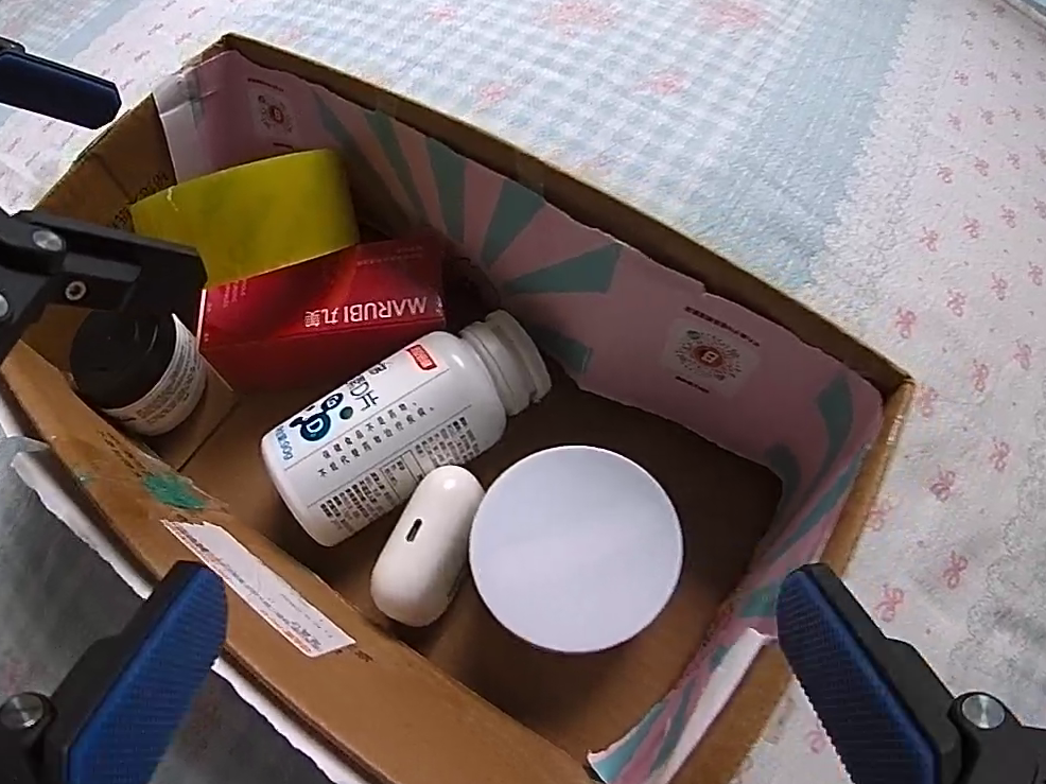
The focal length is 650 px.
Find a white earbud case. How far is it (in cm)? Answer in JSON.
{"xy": [423, 541], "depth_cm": 20.9}
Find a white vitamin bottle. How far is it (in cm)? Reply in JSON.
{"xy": [391, 435], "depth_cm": 22.2}
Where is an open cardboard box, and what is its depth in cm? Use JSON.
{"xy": [455, 711], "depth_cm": 18.3}
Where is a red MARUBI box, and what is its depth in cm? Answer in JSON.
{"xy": [338, 308], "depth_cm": 24.5}
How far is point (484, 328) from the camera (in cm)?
24.8
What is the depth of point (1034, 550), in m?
0.21
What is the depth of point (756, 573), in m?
0.20
